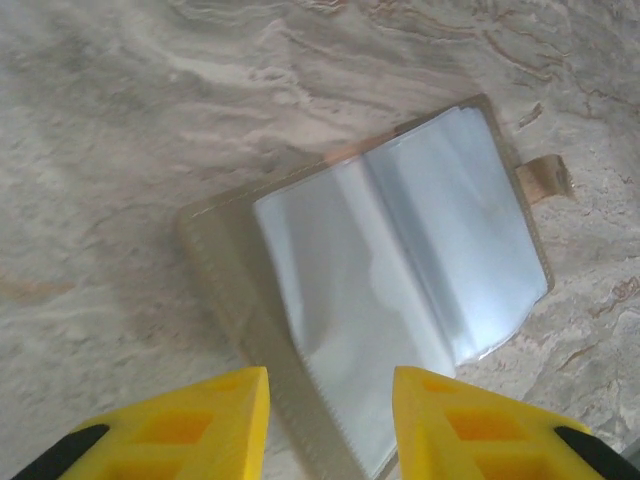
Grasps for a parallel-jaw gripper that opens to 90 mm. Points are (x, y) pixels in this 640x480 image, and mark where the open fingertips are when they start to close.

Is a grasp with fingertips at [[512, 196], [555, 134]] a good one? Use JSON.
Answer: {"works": true}

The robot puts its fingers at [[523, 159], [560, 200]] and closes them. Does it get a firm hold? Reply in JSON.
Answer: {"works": true}

